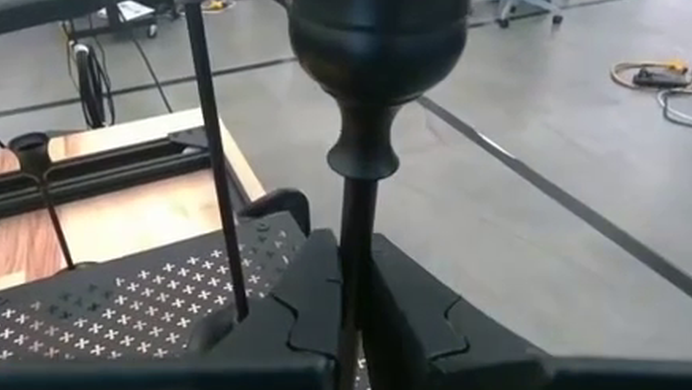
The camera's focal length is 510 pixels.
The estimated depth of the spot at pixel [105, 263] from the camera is 12.4 in.
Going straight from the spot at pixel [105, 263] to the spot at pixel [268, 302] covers 11.1 in.
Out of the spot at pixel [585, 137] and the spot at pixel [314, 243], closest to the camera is the spot at pixel [314, 243].
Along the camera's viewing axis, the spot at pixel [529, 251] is 61.9 in out.
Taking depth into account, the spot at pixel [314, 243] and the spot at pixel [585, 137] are 84.8 in apart.
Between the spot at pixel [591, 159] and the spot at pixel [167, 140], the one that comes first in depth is the spot at pixel [167, 140].
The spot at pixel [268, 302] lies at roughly 2.9 in from the camera.
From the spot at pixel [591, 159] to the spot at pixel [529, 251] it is 22.3 in.
